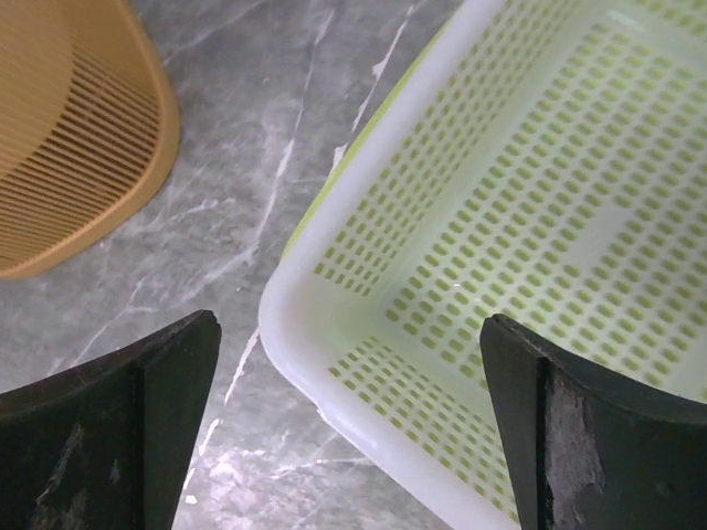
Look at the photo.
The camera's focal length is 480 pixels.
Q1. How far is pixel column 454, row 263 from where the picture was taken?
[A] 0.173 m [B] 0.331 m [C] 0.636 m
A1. [B]

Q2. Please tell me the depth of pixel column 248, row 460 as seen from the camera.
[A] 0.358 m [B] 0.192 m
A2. [A]

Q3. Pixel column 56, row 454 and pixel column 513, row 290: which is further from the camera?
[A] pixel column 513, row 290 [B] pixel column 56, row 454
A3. [A]

